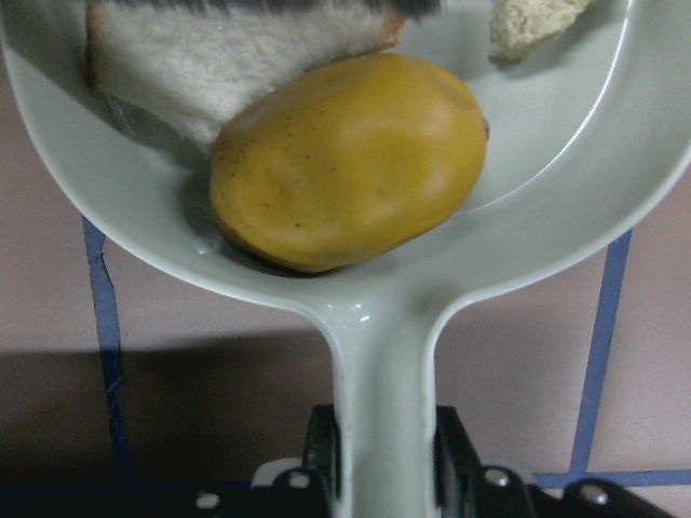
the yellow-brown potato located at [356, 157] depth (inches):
6.0
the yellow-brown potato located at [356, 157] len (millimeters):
94
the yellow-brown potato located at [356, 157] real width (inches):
2.5
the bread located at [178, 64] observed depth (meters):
0.177
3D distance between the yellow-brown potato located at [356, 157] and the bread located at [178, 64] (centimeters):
7.7
